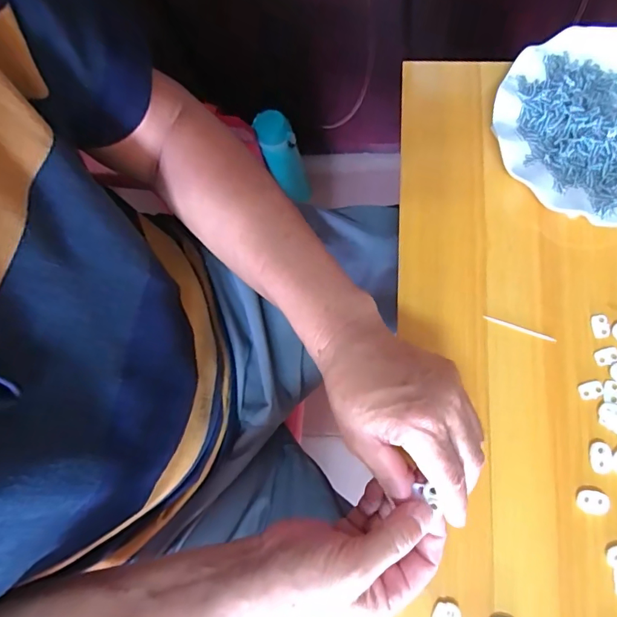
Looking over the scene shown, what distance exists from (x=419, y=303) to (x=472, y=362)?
0.066 metres

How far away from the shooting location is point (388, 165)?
0.970m

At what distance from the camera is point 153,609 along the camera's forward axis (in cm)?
28.2

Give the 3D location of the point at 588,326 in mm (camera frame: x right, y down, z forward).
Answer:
(231, 15, 336)

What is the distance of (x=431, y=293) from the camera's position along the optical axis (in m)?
0.371

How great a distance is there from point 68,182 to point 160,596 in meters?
0.248

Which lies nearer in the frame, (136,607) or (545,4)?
(136,607)

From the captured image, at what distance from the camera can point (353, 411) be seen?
0.275m

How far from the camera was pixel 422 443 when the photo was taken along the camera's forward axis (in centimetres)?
25.3

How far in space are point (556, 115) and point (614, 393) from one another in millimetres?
244

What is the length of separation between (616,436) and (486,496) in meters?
0.111

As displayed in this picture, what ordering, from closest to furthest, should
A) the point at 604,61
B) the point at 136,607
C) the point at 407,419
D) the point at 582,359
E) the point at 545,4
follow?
the point at 407,419, the point at 136,607, the point at 582,359, the point at 604,61, the point at 545,4

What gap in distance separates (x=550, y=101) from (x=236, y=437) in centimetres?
42.4

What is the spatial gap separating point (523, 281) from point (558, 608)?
250 millimetres

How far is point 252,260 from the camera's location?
337 millimetres

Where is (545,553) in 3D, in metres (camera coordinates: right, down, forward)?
(0.177, 0.183, 0.300)

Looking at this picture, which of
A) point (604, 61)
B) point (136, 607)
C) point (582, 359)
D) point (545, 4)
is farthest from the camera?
point (545, 4)

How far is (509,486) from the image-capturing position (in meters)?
0.326

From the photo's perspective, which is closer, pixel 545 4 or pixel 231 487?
pixel 231 487

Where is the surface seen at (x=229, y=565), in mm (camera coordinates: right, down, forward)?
(-46, 162, 284)

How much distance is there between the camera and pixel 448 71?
0.422m

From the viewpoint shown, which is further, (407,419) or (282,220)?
(282,220)

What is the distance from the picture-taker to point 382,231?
0.474 meters
